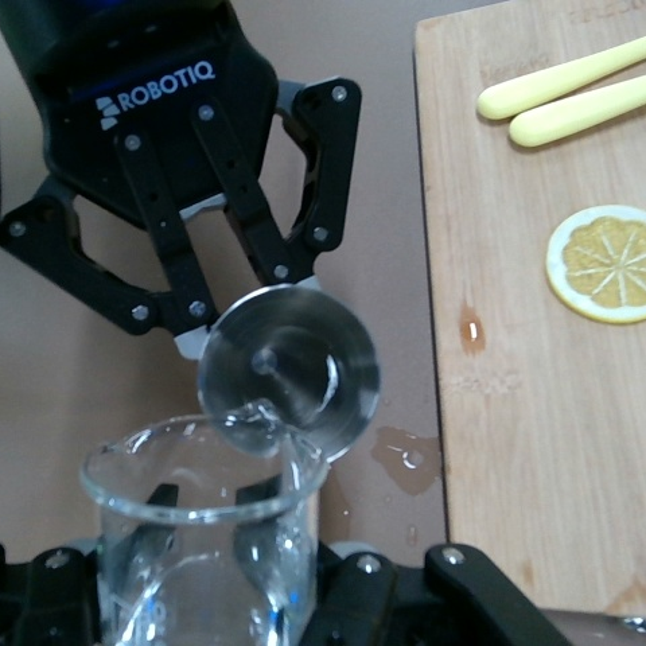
The span of the metal jigger located at (287, 349) from edge to edge is 2 in.
The camera depth at the metal jigger located at (287, 349) is 6 in.
